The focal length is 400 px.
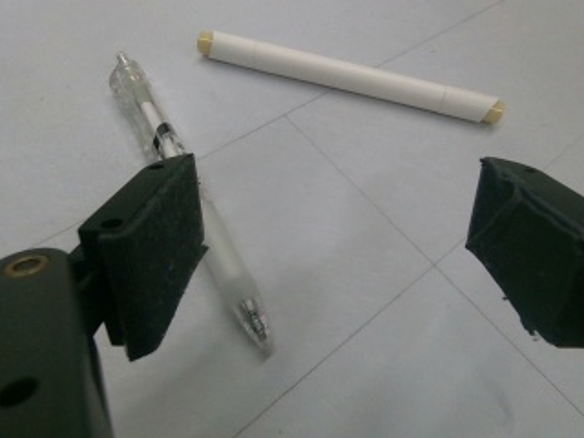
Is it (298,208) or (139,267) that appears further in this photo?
(298,208)

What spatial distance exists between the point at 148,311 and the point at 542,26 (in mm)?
257

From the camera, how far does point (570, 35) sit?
8.56 inches

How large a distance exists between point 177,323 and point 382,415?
7.0cm

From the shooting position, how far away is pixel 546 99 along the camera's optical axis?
19.0 cm

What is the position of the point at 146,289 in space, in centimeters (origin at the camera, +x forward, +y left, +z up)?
(8.1, 2.9, -1.4)

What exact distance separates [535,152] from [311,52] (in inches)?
4.61

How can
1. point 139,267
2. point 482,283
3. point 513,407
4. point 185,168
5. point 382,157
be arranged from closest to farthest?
point 139,267 < point 185,168 < point 513,407 < point 482,283 < point 382,157

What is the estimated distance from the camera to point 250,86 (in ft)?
0.614

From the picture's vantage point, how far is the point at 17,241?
14.1cm

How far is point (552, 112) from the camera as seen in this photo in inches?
7.32

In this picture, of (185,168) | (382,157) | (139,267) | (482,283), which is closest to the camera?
(139,267)

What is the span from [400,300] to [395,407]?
0.115ft

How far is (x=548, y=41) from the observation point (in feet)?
0.701

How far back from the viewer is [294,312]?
134 mm

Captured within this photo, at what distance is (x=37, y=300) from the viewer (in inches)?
2.58

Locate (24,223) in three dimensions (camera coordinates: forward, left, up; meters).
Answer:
(0.145, 0.096, -0.002)

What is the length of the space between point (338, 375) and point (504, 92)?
159mm

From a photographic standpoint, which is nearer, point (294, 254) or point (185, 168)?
point (185, 168)

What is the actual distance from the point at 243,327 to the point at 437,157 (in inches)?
4.25

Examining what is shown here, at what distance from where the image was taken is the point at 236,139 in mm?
171

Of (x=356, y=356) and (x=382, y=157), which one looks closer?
(x=356, y=356)

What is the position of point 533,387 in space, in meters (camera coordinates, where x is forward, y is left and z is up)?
(0.125, -0.079, -0.055)
